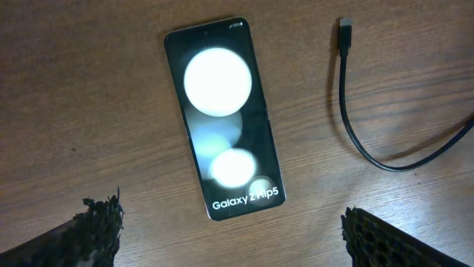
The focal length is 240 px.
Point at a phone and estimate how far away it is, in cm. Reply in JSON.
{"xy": [209, 48], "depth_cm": 19.6}
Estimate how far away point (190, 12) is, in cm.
20.1
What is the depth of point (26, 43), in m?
0.196
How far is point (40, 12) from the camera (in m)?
0.195
